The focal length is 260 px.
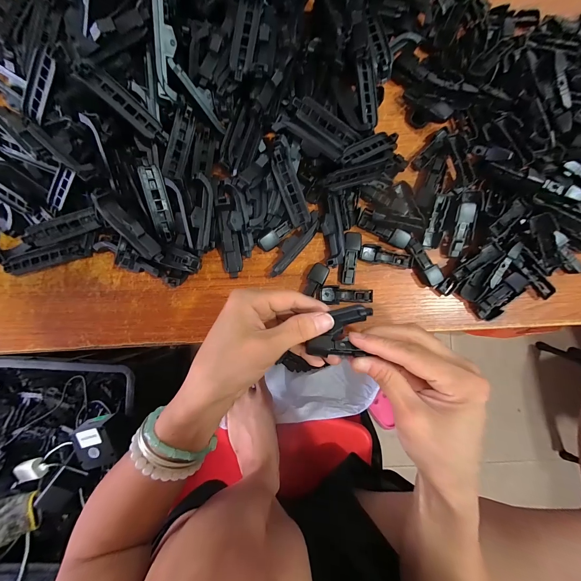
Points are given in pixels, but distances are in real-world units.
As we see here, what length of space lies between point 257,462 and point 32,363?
0.526 m

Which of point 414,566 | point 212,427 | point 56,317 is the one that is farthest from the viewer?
point 56,317

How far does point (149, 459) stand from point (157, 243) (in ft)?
0.599

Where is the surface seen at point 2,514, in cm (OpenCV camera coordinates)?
(-60.5, 47.2, 55.7)

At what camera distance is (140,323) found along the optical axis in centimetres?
26.7

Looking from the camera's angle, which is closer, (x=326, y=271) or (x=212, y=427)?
(x=212, y=427)

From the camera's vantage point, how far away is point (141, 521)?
0.741 ft

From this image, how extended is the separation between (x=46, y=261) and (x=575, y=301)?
51.7cm

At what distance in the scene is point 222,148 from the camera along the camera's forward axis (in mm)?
257

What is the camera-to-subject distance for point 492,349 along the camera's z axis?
84.4 cm

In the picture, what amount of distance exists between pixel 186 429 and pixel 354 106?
319mm

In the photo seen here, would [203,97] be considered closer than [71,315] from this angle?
Yes

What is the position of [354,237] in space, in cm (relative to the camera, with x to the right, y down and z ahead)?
(6.3, -5.2, 26.0)

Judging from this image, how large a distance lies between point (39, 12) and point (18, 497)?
84.5 centimetres

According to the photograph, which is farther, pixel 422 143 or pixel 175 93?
pixel 422 143

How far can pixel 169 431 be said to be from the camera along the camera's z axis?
196 millimetres

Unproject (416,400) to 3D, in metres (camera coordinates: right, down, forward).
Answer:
(0.085, 0.074, 0.178)

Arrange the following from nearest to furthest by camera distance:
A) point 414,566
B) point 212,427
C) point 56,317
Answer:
point 212,427 → point 414,566 → point 56,317

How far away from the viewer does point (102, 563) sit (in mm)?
203

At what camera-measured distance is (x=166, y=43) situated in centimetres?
21.4

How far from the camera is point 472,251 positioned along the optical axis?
0.257 meters

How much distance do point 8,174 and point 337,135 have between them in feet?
1.019

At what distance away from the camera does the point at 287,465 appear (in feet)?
1.470
